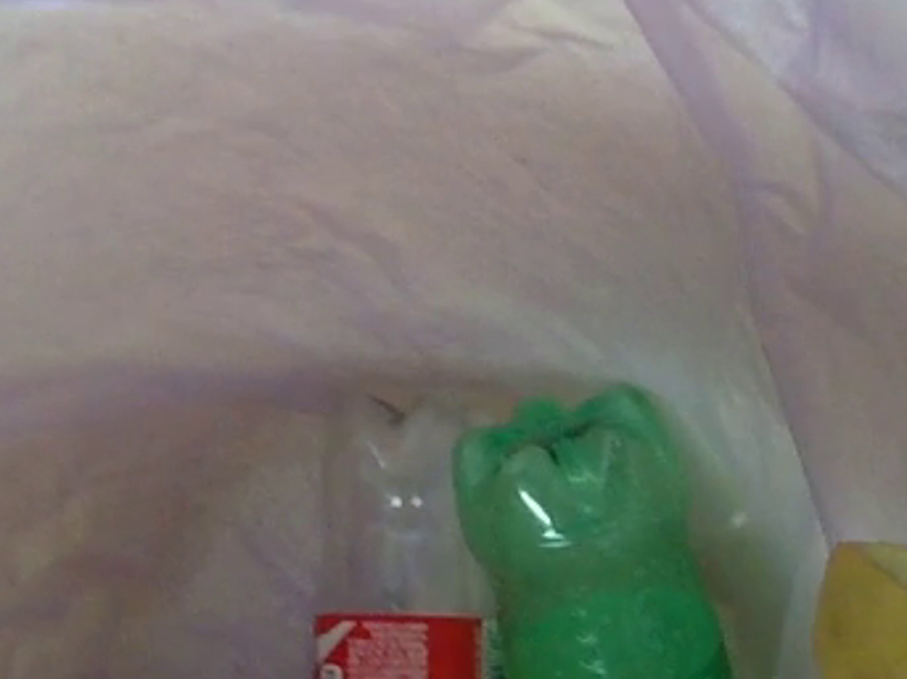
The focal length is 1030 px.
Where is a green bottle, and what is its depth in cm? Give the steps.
Location: (575, 498)
Endpoints: (503, 648), (708, 597)
Size in the image = √((708 - 503)² + (648 - 597)²) = 211 px
True size ≈ 5.7 cm
Distance from the camera = focal length · true size / size in the image = 1030 · 5.7 / 211 = 27.8 cm
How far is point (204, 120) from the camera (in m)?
0.205
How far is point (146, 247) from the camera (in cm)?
23.9
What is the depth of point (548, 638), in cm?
26.8
